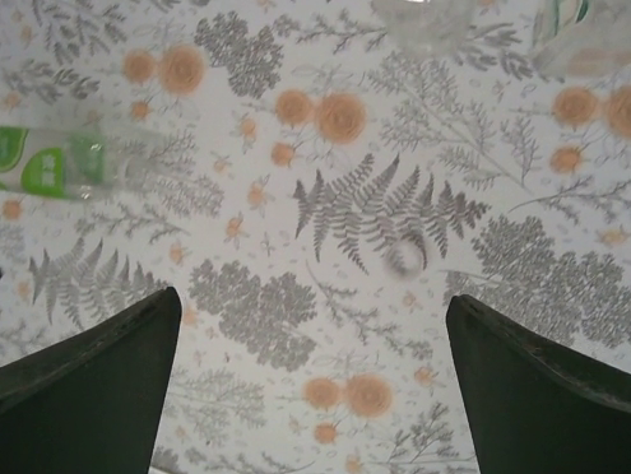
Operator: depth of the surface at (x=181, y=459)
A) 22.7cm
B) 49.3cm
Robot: B) 49.3cm
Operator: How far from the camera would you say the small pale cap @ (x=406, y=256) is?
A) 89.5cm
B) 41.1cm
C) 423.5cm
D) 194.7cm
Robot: B) 41.1cm
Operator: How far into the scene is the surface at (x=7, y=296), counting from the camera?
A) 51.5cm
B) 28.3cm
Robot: A) 51.5cm
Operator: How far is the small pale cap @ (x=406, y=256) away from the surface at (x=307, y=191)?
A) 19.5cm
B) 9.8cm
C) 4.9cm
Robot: B) 9.8cm
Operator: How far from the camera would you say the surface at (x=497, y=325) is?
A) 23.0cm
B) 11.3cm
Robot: B) 11.3cm
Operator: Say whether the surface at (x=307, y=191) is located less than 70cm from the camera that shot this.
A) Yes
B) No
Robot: A) Yes
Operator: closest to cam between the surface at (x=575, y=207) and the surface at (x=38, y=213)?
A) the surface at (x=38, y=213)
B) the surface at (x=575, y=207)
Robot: B) the surface at (x=575, y=207)
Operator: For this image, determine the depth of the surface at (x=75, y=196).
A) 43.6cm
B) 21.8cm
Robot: A) 43.6cm
